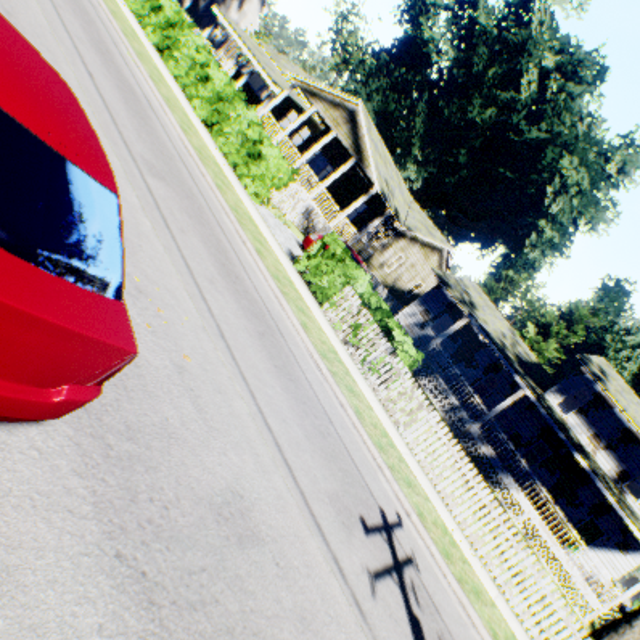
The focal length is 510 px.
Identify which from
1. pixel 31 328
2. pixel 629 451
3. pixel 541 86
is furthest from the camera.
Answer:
pixel 541 86

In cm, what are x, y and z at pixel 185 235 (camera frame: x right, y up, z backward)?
(-241, 152, -1030)

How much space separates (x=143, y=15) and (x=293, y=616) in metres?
26.3

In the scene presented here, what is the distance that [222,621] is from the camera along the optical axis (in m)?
4.12

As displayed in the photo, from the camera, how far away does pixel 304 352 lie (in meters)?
11.8

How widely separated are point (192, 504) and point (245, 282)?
7.20m

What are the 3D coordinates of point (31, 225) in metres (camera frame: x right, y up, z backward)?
(-1.58, 0.50, -3.23)

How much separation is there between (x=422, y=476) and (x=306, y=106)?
3290cm

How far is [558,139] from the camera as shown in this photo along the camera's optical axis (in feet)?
174

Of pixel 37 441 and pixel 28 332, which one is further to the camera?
pixel 37 441

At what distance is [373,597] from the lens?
6429 millimetres

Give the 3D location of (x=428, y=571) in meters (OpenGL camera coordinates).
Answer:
(1.98, -4.59, -8.79)

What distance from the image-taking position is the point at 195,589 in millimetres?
4151

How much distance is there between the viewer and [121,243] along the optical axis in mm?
3998

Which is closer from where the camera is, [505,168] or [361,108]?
[361,108]

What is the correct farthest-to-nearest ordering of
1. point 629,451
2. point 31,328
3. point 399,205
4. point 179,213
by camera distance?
point 399,205 > point 629,451 > point 179,213 > point 31,328

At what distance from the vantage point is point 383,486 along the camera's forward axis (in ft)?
32.8

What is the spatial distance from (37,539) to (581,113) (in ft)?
223

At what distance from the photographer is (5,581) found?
311 cm

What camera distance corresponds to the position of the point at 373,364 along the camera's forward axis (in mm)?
14971

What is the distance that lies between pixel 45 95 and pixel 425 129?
70610mm

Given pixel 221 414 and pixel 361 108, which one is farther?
pixel 361 108

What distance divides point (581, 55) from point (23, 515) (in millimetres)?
67603
